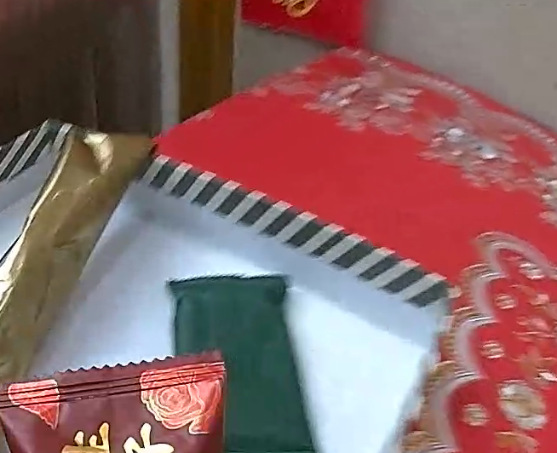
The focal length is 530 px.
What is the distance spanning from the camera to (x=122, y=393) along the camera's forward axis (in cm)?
10.7

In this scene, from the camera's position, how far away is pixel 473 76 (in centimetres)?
58.2

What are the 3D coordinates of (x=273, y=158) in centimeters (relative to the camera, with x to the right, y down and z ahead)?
(-0.2, -4.4, 34.6)

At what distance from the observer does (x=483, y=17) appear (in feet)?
1.783

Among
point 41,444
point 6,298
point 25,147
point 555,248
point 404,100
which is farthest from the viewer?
point 404,100

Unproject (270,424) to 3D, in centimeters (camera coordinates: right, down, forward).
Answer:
(-0.1, 6.8, 17.3)

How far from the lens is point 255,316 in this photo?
20.9cm

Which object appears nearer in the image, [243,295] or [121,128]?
[243,295]

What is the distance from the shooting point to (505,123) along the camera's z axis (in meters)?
0.520

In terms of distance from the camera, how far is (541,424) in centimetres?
21.2

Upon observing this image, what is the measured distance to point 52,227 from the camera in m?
0.188

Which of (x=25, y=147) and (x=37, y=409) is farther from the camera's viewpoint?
(x=25, y=147)

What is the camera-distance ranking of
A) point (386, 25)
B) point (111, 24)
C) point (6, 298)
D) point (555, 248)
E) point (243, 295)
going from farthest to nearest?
point (386, 25) → point (111, 24) → point (555, 248) → point (243, 295) → point (6, 298)

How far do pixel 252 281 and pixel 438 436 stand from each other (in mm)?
102

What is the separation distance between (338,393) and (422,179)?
21.0 cm

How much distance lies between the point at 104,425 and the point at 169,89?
620mm

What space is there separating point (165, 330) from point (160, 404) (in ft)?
0.331

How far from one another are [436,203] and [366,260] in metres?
0.142

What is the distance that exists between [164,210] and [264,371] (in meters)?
0.104

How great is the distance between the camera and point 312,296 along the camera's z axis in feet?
0.771

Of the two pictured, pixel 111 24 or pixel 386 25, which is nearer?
pixel 111 24

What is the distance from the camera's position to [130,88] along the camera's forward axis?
626 millimetres

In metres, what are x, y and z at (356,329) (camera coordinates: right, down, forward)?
(0.035, 0.043, 0.226)
